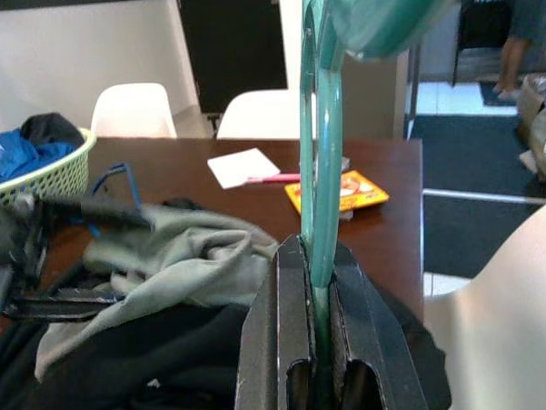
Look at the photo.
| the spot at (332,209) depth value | 72 millimeters |
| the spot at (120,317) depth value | 227 millimeters |
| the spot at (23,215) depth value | 247 millimeters |
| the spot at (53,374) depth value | 221 millimeters |
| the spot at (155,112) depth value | 1071 millimeters |
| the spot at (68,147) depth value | 636 millimeters |
